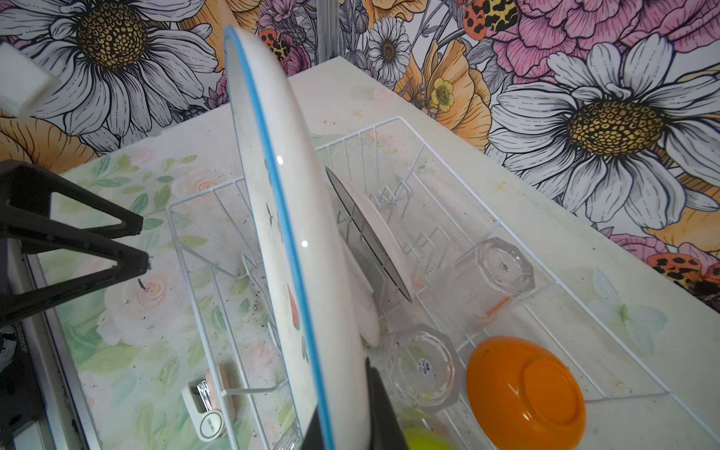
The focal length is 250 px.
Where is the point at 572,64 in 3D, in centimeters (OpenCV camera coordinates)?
(32.6, -24.1, 37.4)

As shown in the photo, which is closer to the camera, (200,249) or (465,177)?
(200,249)

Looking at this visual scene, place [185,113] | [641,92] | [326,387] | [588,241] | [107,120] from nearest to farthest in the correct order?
[326,387] → [641,92] → [588,241] → [107,120] → [185,113]

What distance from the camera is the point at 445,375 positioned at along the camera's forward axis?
21.5 centimetres

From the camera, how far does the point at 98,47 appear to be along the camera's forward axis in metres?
0.417

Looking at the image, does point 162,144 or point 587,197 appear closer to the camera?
point 587,197

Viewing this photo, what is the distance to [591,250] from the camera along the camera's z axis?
42.2 centimetres

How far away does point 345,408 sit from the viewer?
6.1 cm

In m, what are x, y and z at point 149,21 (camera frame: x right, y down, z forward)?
(-0.352, -0.354, 0.439)

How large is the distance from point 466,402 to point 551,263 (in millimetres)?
254

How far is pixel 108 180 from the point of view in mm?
434

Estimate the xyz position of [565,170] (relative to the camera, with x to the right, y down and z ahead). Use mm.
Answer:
(380, -114, 450)

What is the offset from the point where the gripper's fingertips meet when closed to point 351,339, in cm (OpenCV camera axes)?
(0.1, -2.7, -3.3)

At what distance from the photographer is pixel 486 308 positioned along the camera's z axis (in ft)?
0.917

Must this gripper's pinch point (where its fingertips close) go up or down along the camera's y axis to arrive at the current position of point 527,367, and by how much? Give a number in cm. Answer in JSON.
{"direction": "down", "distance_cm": 7.1}

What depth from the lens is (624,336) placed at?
35.6 cm

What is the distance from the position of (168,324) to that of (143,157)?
0.316 meters

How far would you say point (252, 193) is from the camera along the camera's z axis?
0.655 ft

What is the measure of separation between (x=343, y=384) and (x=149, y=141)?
0.611 meters

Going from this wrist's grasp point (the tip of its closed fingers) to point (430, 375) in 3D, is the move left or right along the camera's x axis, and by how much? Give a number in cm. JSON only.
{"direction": "right", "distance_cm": 6.8}

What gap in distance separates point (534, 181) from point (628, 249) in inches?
7.21

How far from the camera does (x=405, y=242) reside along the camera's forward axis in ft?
1.336

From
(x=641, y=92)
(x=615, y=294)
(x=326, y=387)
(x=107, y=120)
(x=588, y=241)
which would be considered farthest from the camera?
(x=107, y=120)

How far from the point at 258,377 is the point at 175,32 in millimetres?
585

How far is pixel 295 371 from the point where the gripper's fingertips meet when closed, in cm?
12.2

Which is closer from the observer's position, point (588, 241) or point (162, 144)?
point (588, 241)

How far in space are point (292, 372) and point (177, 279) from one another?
0.255 m
